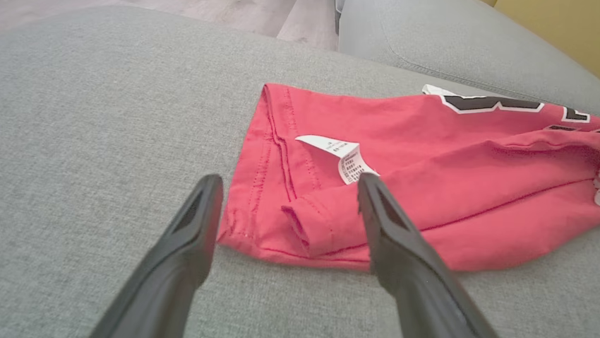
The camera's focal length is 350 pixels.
What distance separates pixel column 543, row 16 from the camera? In meters, please. A rough figure will do. Format: JSON
=> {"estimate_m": 1.13}
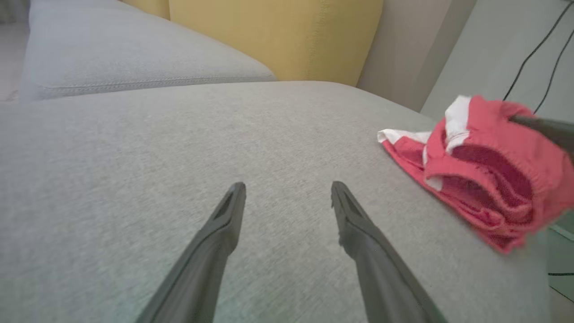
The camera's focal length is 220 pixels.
What distance separates pixel column 276, row 237 from the camera? In meters, please. A rough figure will do. Format: JSON
=> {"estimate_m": 0.13}
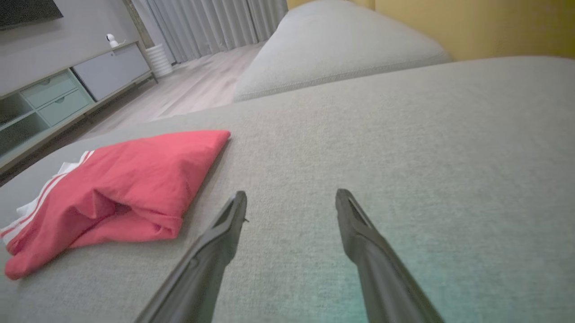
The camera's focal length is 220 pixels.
What distance separates pixel column 462, row 226 from the camera? In meters, please. A rough figure will do. Format: JSON
=> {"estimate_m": 0.13}
